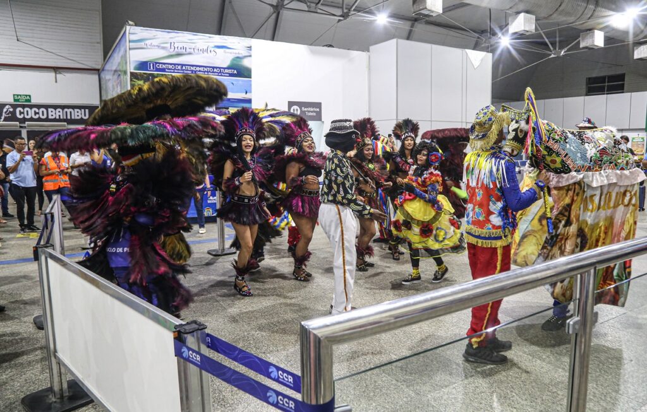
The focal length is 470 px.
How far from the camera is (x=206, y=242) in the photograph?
24.0 ft

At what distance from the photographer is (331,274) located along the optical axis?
5.41 metres

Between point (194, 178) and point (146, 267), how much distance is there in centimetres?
62

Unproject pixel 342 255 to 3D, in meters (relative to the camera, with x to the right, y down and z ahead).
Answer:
(0.14, 0.38, 3.64)

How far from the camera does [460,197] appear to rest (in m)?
5.97

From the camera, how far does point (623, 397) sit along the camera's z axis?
1.81 metres

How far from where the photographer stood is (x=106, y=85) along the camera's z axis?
37.3ft

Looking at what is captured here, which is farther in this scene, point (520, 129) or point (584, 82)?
point (584, 82)

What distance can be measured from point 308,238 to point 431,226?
130cm

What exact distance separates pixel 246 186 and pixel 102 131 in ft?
7.16

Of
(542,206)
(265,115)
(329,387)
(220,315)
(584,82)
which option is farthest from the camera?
(584,82)

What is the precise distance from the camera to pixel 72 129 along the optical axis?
2.66 metres

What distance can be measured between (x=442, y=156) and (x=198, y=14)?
11343mm

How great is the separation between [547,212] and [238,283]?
291cm

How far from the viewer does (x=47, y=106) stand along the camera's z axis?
43.2 ft

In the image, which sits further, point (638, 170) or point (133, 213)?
point (638, 170)

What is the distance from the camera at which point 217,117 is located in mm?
5016

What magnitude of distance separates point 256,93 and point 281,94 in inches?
21.0

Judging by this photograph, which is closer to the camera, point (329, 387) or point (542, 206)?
point (329, 387)

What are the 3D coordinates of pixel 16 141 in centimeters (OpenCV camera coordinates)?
(-543, -115, 838)

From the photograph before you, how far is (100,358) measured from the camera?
1.94 meters

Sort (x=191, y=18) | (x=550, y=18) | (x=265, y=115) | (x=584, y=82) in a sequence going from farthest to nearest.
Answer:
(x=584, y=82) > (x=191, y=18) > (x=550, y=18) > (x=265, y=115)

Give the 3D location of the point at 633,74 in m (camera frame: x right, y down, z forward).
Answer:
(12.44, -5.30, 19.02)
